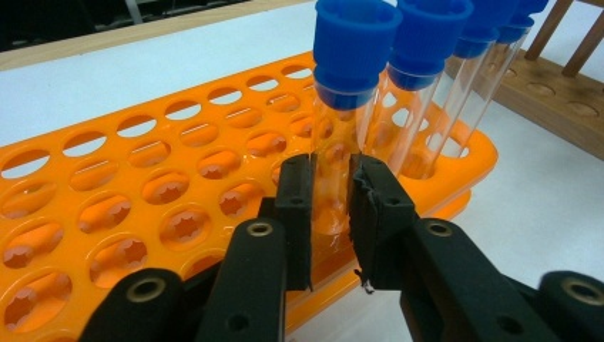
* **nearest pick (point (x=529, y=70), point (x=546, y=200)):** point (x=546, y=200)
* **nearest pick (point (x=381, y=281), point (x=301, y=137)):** point (x=381, y=281)
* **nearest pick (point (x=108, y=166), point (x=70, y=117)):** point (x=108, y=166)
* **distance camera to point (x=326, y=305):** 10.9 centimeters
